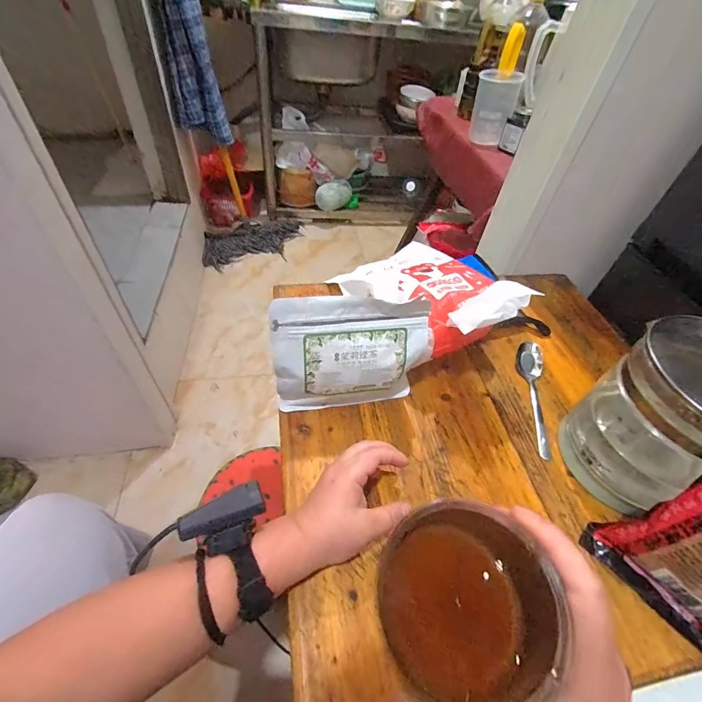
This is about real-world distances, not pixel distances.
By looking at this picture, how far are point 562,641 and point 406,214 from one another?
1976 mm

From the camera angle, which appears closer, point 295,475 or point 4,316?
point 295,475

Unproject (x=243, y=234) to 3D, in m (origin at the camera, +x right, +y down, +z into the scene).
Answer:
(-0.479, -0.517, 1.601)

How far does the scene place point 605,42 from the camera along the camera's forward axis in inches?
17.94

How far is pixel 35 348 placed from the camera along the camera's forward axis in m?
0.901

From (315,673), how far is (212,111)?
155.2 centimetres

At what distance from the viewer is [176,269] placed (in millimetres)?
1299

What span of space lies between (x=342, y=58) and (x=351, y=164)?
0.409 metres

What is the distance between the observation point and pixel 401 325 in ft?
1.342

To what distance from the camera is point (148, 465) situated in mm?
936

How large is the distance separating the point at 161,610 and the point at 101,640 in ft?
0.118

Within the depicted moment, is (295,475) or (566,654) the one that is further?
(295,475)

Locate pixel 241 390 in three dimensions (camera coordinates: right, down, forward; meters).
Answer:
(-0.337, 0.121, 1.111)

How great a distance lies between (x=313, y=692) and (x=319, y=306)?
0.335 metres

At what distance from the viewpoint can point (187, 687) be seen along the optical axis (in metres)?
0.687

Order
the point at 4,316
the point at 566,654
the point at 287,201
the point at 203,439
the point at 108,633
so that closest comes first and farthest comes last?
the point at 566,654 → the point at 108,633 → the point at 4,316 → the point at 203,439 → the point at 287,201

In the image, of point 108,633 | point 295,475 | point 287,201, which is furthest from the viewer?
point 287,201

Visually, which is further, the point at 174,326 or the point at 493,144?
the point at 174,326

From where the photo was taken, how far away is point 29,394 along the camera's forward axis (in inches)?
36.62

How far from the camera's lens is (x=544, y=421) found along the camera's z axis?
0.485 metres

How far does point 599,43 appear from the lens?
0.466 meters

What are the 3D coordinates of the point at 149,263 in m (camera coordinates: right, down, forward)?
(-0.691, -0.298, 1.236)

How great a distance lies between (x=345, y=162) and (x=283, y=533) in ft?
5.796
